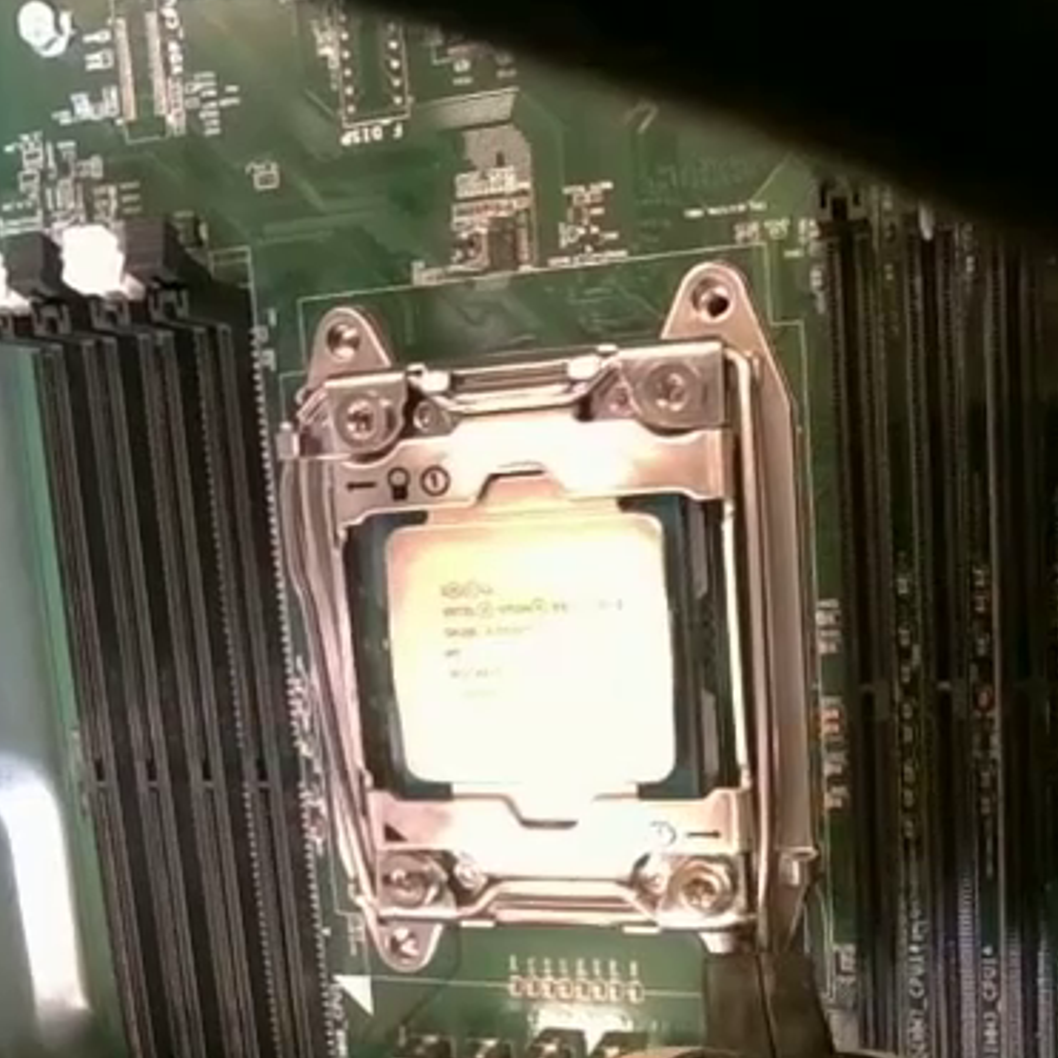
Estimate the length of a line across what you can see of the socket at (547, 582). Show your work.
Physical size ≈ 8.3 cm
Opposite edges: (528, 357), (578, 925)
Size in the image = sqrt((578 - 528)^2 + (925 - 357)^2) = 570 px
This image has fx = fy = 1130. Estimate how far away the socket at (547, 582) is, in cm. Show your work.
Depth = focal length * physical size / size in the image = 1130 * 8.3 / 570 = 16.5 cm
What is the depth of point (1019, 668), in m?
0.148
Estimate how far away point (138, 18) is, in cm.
16.8
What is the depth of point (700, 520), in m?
0.152
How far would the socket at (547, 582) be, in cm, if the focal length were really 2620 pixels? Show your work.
Depth = focal length * physical size / size in the image = 2620 * 8.3 / 570 = 38.2 cm
